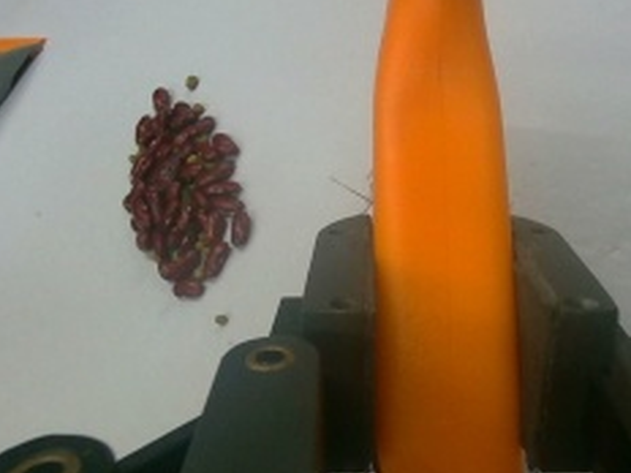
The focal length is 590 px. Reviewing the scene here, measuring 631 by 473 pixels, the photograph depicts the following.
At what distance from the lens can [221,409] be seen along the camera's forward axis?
0.07 metres

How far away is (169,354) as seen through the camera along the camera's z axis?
0.22 metres

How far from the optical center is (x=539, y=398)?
7.5 centimetres

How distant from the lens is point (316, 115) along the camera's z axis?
0.24 m

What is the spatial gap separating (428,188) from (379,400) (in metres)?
0.03

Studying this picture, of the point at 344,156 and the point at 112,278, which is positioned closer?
the point at 344,156

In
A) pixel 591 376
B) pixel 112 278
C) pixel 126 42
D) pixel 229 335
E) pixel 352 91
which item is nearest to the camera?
pixel 591 376

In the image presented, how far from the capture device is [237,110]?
0.27m

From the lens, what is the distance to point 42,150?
0.34m

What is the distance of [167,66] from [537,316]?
0.28 meters

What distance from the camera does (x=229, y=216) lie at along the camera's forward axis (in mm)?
239

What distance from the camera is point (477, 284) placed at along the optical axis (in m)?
0.08

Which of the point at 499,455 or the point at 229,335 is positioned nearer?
the point at 499,455

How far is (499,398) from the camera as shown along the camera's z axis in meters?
0.08

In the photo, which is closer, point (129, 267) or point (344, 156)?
point (344, 156)

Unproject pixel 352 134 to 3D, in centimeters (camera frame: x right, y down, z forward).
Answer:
(1.5, -3.9, 22.8)

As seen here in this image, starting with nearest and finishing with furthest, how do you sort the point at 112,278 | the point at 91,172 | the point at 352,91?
the point at 352,91 → the point at 112,278 → the point at 91,172

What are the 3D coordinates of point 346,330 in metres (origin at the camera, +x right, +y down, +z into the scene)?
(0.004, 0.012, 0.075)

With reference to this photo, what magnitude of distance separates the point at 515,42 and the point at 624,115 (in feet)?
0.17

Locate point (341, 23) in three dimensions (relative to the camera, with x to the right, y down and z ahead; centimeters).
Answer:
(1.2, -9.2, 26.2)

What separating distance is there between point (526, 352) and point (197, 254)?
6.88 inches

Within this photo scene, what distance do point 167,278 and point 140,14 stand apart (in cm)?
18.7

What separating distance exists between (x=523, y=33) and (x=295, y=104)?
3.76 inches
